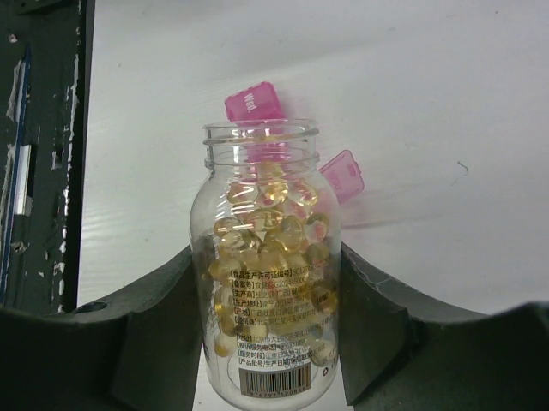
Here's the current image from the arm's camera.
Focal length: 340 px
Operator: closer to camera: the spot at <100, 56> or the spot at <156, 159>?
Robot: spot at <156, 159>
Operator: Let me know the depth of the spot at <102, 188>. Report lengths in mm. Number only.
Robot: 292
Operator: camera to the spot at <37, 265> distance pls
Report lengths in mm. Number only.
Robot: 287
